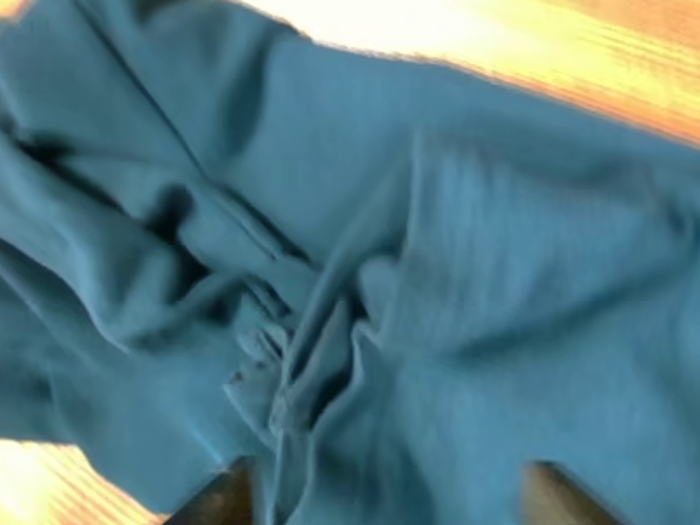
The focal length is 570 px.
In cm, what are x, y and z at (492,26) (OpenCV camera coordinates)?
(5.7, -9.4, 22.3)

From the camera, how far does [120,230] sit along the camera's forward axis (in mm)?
251

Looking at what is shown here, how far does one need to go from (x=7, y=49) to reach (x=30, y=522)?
27.2 cm

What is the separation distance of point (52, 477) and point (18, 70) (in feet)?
0.750

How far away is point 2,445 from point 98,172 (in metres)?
0.207

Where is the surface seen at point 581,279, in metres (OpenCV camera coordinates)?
(0.085, 0.006, 0.200)

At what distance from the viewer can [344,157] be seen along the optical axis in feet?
0.786

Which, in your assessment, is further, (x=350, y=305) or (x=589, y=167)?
(x=350, y=305)

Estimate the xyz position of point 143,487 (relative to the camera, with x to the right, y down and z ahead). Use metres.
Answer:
(-0.100, 0.110, 0.281)

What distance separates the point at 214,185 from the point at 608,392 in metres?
0.184

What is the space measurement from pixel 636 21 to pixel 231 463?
0.821 ft

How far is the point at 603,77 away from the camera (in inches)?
8.12

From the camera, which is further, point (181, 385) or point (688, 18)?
point (181, 385)

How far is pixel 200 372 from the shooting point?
0.264m

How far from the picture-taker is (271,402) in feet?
0.781

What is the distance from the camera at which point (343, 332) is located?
0.749 ft

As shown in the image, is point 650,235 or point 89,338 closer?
point 650,235

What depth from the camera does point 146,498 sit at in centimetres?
28.0

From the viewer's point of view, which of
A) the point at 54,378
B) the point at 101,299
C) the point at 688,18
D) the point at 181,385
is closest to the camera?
the point at 688,18

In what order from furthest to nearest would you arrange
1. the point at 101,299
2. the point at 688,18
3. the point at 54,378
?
the point at 54,378, the point at 101,299, the point at 688,18

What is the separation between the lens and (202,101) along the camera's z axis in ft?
0.822

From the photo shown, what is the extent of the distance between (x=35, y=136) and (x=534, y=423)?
0.831 ft

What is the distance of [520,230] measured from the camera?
19.8 cm
